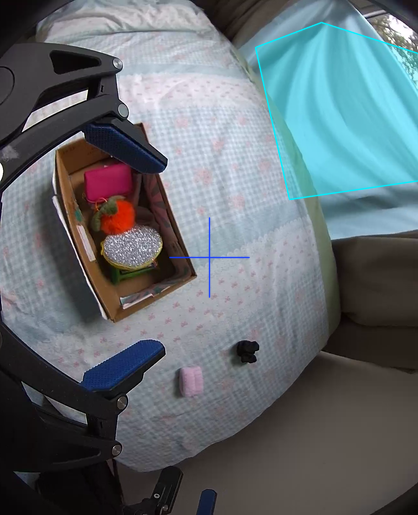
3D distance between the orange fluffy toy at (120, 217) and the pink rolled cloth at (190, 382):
376 mm
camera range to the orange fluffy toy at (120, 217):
309 mm
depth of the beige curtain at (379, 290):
564 mm
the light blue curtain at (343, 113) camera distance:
551 mm
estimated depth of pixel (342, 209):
807 mm
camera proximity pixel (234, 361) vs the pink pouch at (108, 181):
the pink pouch at (108, 181)
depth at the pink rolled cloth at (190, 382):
385 mm
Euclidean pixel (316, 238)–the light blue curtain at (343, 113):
589 mm
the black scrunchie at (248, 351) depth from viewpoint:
453 mm
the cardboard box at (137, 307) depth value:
289 mm
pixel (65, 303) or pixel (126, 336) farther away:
pixel (126, 336)
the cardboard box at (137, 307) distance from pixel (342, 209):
940 mm
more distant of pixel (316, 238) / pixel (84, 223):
pixel (316, 238)
